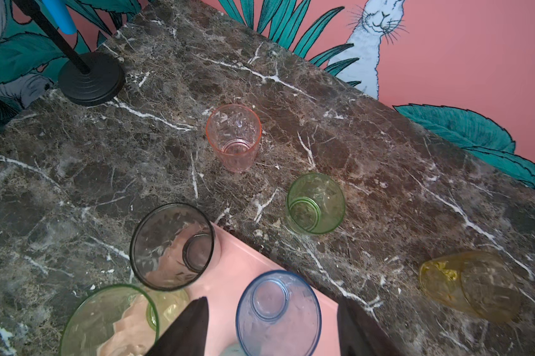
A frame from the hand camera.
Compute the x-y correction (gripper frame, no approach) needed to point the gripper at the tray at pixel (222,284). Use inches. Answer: 2.9 left, then 7.5 down
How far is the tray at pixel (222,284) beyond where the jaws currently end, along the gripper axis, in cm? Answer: 17.7
